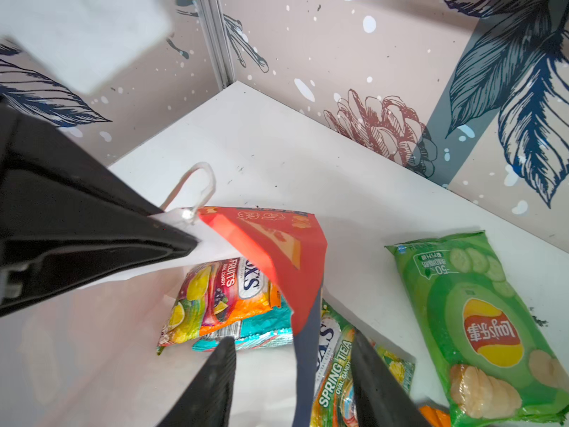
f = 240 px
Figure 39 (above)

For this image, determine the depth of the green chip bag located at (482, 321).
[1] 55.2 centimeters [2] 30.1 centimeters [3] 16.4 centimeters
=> [2] 30.1 centimeters
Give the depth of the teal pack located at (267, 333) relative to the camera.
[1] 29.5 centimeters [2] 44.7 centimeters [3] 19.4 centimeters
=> [1] 29.5 centimeters
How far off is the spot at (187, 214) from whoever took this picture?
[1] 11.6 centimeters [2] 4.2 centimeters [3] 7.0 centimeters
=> [1] 11.6 centimeters
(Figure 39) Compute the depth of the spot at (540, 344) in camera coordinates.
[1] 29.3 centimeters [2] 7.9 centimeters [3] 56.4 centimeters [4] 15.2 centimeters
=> [1] 29.3 centimeters
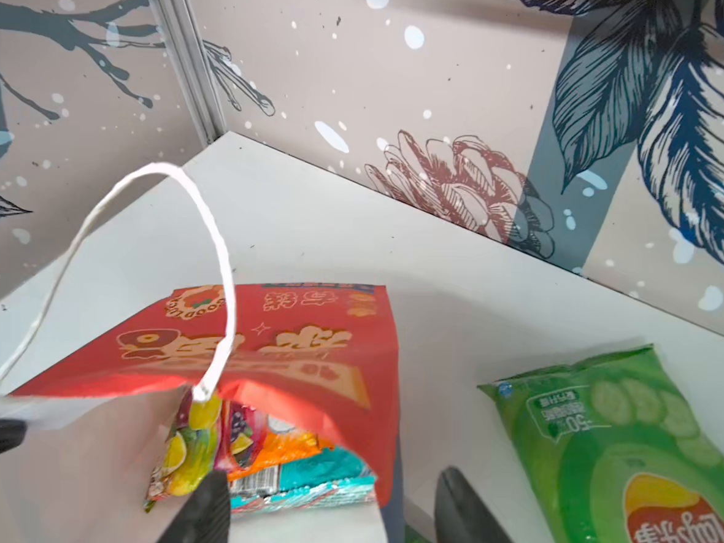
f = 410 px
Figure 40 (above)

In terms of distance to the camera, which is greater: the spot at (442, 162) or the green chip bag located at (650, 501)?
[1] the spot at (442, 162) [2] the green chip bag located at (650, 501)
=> [1] the spot at (442, 162)
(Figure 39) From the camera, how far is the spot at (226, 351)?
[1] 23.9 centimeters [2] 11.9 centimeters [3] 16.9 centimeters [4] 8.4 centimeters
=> [4] 8.4 centimeters
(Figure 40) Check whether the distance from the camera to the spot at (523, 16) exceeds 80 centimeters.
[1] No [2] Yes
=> [1] No
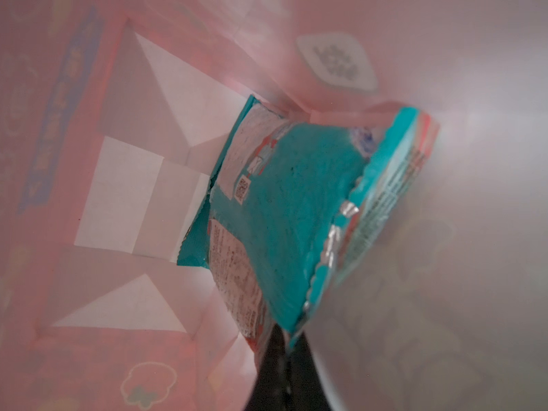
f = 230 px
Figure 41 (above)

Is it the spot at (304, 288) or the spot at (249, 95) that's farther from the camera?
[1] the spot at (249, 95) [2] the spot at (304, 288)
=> [1] the spot at (249, 95)
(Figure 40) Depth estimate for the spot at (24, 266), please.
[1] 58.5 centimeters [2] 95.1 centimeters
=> [1] 58.5 centimeters
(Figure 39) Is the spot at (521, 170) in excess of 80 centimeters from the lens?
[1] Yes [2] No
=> [2] No
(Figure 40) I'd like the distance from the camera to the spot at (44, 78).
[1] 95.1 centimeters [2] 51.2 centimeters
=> [2] 51.2 centimeters
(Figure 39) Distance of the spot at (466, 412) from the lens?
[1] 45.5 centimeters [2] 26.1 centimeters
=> [2] 26.1 centimeters
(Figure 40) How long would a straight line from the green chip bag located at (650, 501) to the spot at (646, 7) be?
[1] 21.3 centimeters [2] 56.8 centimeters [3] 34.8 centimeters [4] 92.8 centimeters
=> [3] 34.8 centimeters
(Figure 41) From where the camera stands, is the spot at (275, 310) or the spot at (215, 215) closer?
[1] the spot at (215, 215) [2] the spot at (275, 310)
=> [2] the spot at (275, 310)
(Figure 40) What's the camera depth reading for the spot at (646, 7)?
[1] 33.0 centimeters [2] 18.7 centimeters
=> [1] 33.0 centimeters
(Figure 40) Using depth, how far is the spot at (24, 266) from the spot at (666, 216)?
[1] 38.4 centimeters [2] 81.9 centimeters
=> [2] 81.9 centimeters
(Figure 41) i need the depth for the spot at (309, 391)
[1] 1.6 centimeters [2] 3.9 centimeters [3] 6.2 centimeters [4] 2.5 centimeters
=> [3] 6.2 centimeters
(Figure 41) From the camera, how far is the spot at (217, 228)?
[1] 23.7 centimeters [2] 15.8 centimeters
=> [2] 15.8 centimeters
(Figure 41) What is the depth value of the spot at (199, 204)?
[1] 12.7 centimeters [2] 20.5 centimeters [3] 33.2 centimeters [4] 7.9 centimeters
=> [2] 20.5 centimeters
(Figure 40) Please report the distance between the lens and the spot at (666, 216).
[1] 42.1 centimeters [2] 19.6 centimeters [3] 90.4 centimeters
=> [1] 42.1 centimeters
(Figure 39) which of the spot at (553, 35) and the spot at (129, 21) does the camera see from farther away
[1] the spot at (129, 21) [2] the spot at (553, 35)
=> [1] the spot at (129, 21)
